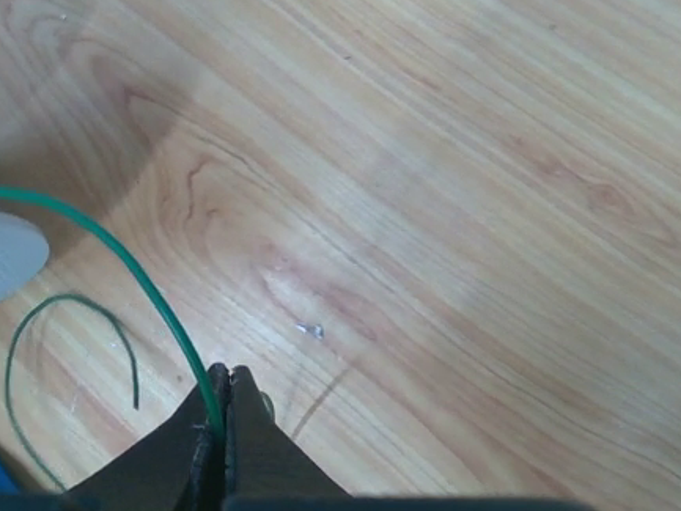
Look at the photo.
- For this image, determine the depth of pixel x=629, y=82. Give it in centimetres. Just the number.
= 21
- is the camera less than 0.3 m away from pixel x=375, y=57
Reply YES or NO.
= YES
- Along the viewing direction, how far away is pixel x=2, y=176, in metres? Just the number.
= 0.27
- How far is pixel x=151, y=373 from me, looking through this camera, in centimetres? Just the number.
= 25
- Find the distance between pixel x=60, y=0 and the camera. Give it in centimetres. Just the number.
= 26
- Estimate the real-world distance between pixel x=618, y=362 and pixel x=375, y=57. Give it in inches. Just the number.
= 5
